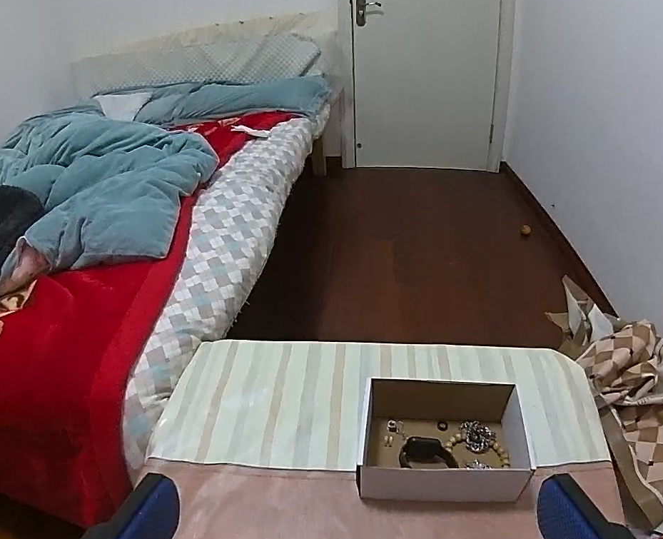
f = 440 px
Along the viewing direction, how far away is the surface at [421, 504]? -> Around 0.413 metres.
How far away does the surface at [402, 403] sit from the point where this was shot? -> The depth is 0.499 metres.
Is the surface at [601, 142] or is the surface at [265, 468] the farther one from the camera? -> It's the surface at [601, 142].
distance camera the surface at [305, 374] -> 0.588 metres, roughly.
I want the one farther from the camera, the surface at [604, 463] or the surface at [118, 286]. -> The surface at [118, 286] is further.
The surface at [421, 504] to the surface at [604, 463], how far? -> Around 0.244 metres, point to point.
Please compute the straight-line distance between the surface at [402, 403] and the surface at [265, 468]. -> About 0.180 metres, straight-line.
Give an estimate of the distance between the surface at [305, 374] and the surface at [601, 142]. -> About 1.361 metres, straight-line.
